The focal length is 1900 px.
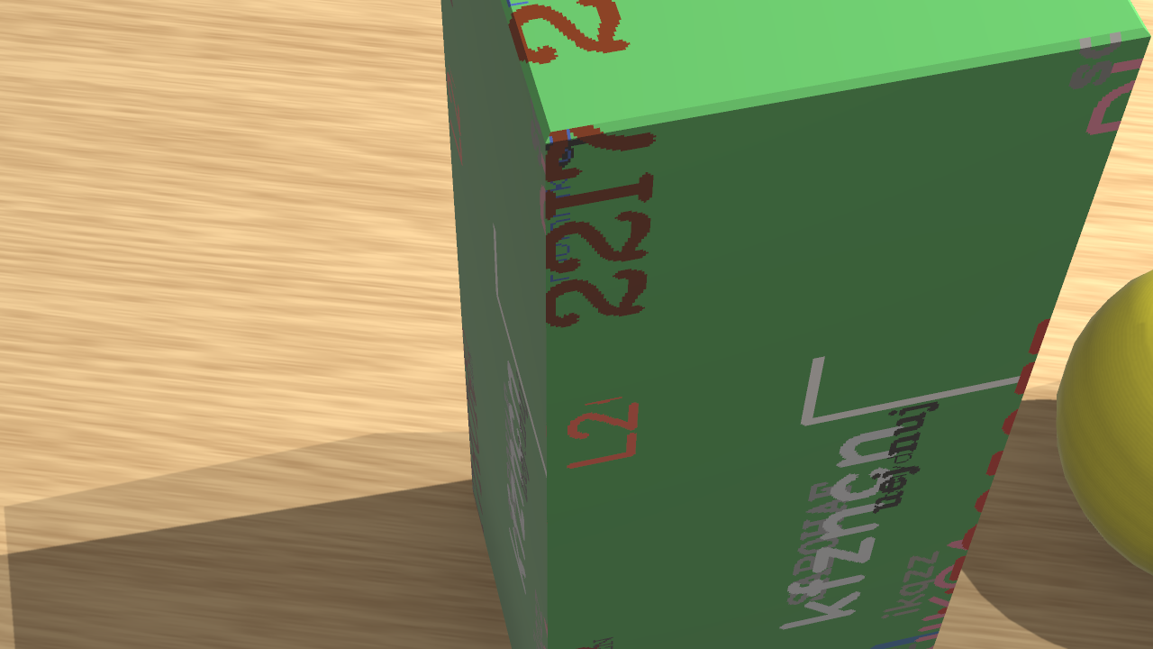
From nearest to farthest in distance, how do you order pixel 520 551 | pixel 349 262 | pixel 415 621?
1. pixel 520 551
2. pixel 415 621
3. pixel 349 262

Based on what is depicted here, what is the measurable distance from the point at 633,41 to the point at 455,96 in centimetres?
7.5

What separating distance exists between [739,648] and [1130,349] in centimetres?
9.4

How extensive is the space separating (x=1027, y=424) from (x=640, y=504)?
0.16 m

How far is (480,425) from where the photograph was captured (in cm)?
34.9

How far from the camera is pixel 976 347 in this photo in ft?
0.87

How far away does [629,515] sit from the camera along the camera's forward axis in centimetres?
27.8

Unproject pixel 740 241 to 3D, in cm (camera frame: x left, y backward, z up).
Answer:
(-2.0, -23.1, 1.0)

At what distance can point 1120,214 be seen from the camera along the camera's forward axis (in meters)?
0.44

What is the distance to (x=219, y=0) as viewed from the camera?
47.9 cm

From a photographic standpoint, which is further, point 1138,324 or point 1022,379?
point 1138,324

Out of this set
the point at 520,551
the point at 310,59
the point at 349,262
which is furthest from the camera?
the point at 310,59

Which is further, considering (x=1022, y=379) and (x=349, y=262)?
(x=349, y=262)

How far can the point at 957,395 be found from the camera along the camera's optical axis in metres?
0.27

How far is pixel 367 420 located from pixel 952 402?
164 mm

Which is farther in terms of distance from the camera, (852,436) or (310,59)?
(310,59)

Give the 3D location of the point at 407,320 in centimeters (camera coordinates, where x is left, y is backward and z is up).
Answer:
(3.7, -42.1, 0.1)

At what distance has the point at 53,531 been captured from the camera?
1.275 feet

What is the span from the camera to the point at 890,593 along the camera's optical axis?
0.32 metres

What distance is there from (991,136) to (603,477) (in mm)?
75

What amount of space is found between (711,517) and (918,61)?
9.3cm

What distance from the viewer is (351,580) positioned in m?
0.38

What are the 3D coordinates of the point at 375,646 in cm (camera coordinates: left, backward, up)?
(4.0, -37.4, -6.3)
